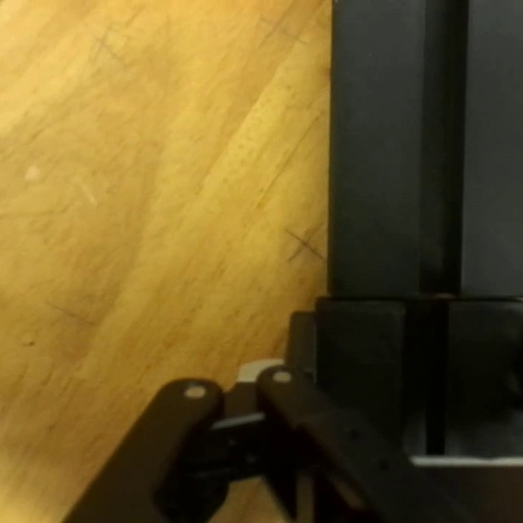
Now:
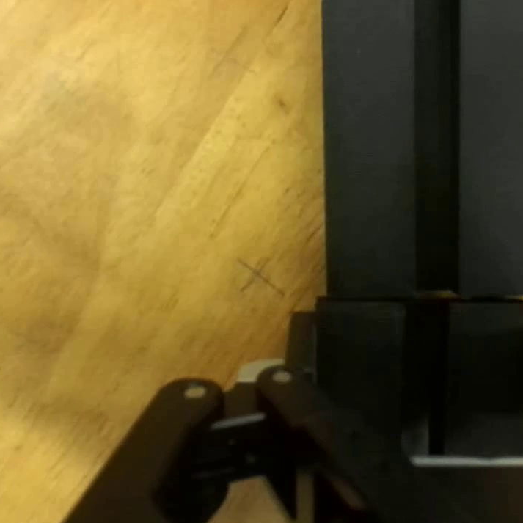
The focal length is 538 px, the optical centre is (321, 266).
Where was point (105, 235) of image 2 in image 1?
[151, 203]
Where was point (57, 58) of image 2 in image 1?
[105, 22]
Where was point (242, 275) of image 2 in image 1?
[289, 245]
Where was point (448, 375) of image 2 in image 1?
moved
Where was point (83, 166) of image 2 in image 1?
[129, 133]
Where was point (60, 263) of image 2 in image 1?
[102, 232]
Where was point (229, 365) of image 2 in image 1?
[276, 337]
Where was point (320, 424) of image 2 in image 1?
on the gripper
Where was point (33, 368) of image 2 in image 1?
[70, 342]
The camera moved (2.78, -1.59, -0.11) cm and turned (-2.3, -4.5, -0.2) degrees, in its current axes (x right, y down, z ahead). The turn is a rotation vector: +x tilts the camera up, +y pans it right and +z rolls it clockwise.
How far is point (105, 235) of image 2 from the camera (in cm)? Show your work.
In image 1: (151, 203)
Lens distortion: small
Corrected for the turn = (151, 203) rotated by (2.3, 4.5, 0.2) degrees = (196, 182)
Shift in x = 196 - 105 = 91 px
Pixels from centre = 196 - 321 = -125 px
Depth = (focal length × move right - pixels from centre × move ahead) / shift = (538 × 2.78 - (-125) × (-0.11)) / 91 = (1495.64 - 13.75) / 91 = 1481.89 / 91 = 16.3 cm
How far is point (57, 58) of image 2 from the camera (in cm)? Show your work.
In image 1: (105, 22)
Lens distortion: small
Corrected for the turn = (105, 22) rotated by (2.3, 4.5, 0.2) degrees = (150, 2)
Shift in x = 150 - 57 = 93 px
Pixels from centre = 150 - 321 = -171 px
Depth = (focal length × move right - pixels from centre × move ahead) / shift = (538 × 2.78 - (-171) × (-0.11)) / 93 = (1495.64 - 18.81) / 93 = 1476.83 / 93 = 15.9 cm
